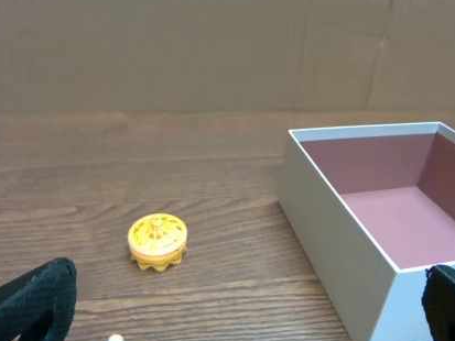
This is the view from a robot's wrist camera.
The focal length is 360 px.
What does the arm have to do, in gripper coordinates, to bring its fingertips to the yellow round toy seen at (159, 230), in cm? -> Go 8.2 cm left, 13.1 cm down and 18.4 cm forward.
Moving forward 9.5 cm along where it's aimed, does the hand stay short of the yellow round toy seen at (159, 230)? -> Yes.
